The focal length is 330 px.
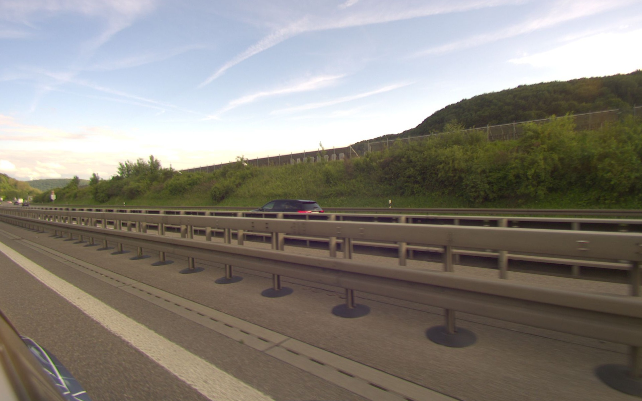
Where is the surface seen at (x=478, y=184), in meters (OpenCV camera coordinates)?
(11.45, -1.03, 23.54)

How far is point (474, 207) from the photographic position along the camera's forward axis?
24.1m

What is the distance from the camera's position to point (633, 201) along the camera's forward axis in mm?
18706

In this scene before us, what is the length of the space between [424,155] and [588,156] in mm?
11130

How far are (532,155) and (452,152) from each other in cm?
533

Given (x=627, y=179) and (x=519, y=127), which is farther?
(x=519, y=127)

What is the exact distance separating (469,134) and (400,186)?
10.0 meters

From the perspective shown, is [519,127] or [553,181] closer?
[553,181]

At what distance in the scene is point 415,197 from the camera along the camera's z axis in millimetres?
28242

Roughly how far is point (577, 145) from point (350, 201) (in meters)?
17.6

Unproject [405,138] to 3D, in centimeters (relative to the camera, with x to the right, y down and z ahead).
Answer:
(939, -615, 3492)

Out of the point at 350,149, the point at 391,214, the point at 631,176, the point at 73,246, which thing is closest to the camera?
the point at 391,214

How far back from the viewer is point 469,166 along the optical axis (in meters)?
24.6

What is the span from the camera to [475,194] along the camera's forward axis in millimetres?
23663

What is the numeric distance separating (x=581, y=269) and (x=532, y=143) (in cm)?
2419

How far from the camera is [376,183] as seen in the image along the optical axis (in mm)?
31143

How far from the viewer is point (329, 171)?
117 ft

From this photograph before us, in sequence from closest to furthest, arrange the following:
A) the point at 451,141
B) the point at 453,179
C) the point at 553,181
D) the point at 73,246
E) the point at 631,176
the point at 73,246, the point at 631,176, the point at 553,181, the point at 453,179, the point at 451,141

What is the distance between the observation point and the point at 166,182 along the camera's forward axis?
70.5 meters

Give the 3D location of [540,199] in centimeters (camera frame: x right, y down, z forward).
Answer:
(1488, -1, 2207)

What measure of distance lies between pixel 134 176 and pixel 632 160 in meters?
86.7

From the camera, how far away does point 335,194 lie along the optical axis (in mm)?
33862

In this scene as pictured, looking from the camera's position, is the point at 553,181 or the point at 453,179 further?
the point at 453,179
